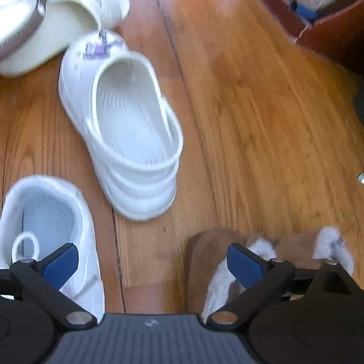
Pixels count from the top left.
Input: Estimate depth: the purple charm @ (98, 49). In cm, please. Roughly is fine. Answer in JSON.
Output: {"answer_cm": 27}
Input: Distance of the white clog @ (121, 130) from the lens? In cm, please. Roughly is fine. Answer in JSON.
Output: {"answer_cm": 26}
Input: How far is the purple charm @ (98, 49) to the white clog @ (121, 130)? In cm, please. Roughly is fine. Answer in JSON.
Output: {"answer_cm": 12}
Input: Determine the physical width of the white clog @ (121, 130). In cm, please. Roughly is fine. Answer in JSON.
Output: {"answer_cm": 10}
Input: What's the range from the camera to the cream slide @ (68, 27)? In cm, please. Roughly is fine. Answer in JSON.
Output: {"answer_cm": 30}
